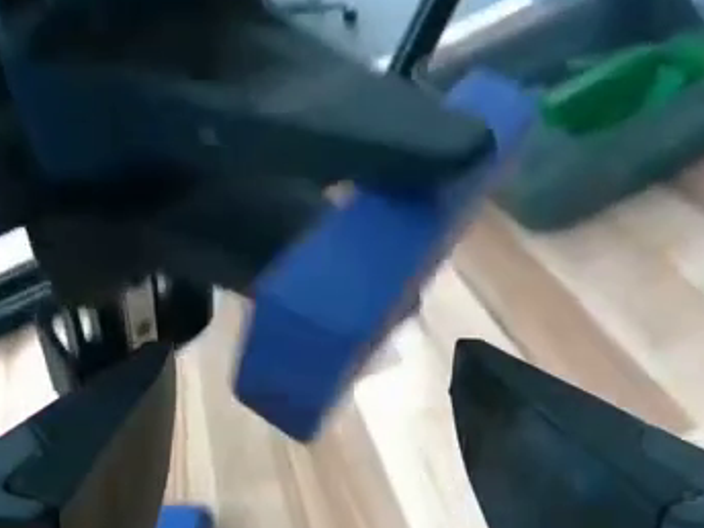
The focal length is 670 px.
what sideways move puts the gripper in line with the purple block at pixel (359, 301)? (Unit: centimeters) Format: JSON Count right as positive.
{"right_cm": 0.2}
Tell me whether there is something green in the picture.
Yes, there is something green.
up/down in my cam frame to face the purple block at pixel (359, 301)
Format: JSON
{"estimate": "up"}
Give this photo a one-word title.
Handover
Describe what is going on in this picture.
A dark gripper is holding a blue block above a light wooden surface, with the open fingers of another gripper in the foreground. A grey bin with something green in it sits at the upper right, and part of another blue object shows at the bottom edge. The image is blurred, as if from motion.
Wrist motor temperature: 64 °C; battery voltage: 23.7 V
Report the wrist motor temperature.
64 °C
